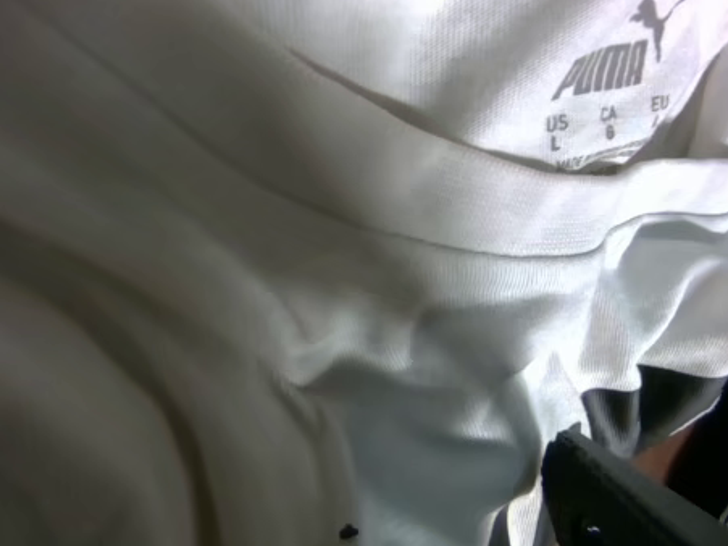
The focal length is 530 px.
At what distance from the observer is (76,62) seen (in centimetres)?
7.9

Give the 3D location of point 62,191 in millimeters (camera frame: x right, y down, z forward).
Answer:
(-48, -13, 82)

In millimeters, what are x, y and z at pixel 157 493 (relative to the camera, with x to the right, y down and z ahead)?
(-35, 38, 89)

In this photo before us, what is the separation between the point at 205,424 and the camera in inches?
3.85

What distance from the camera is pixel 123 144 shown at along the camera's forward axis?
0.279ft

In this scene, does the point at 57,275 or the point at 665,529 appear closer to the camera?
the point at 665,529

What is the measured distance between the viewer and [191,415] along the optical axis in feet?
0.317

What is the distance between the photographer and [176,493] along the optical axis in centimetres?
9.9

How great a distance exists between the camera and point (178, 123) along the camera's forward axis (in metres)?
0.089

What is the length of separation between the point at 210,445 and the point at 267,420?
0.038 feet

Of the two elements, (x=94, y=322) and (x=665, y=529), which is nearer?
(x=665, y=529)

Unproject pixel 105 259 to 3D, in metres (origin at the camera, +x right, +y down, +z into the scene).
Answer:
(-0.043, -0.002, 0.086)

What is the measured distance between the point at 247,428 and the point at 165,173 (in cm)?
5.0

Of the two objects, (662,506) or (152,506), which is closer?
(662,506)

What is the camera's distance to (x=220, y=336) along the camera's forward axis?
0.097m

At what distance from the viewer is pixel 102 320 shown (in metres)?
0.088

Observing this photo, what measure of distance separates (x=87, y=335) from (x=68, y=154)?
0.097 feet

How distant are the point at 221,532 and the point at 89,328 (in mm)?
50

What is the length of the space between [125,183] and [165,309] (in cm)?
2.2

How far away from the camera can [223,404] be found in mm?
99

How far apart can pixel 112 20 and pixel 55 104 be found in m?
0.016
